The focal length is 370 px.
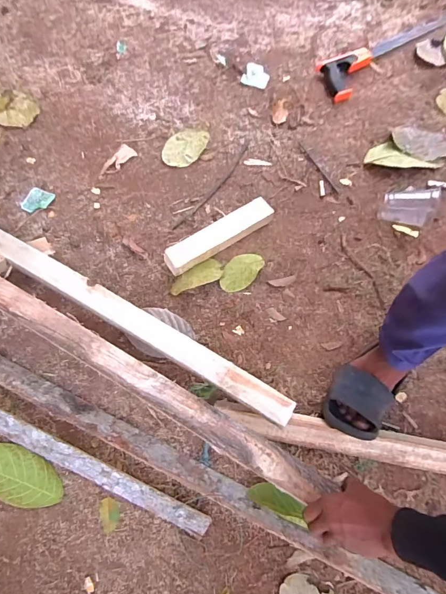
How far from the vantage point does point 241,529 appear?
670 mm

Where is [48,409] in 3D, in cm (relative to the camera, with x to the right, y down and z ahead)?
(-36.4, 23.6, 67.8)

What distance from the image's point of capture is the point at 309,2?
4.387ft

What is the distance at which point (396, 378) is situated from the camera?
0.775 meters

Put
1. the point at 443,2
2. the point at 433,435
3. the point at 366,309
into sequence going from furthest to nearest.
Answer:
the point at 443,2 → the point at 366,309 → the point at 433,435

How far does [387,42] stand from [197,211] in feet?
2.475

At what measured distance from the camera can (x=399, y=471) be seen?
2.494 feet

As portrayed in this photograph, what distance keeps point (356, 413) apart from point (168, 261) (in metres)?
0.504

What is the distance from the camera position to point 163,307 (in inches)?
33.27

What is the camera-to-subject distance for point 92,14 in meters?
1.220

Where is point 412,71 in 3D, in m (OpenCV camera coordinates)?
(0.478, -0.575, 1.238)

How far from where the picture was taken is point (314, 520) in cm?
52.6

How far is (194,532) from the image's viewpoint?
25.34 inches

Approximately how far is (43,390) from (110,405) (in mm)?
146

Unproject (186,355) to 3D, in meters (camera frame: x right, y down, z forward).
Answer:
(-0.082, 0.127, 0.725)

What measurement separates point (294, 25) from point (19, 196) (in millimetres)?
944

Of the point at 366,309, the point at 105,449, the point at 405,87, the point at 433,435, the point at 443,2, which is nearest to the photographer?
the point at 105,449

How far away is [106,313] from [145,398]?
8.76 inches

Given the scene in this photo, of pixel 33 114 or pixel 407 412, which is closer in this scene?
pixel 407 412

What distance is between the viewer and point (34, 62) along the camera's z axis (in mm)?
1106

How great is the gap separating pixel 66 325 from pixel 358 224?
0.737 m

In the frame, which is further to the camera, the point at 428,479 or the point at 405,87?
the point at 405,87
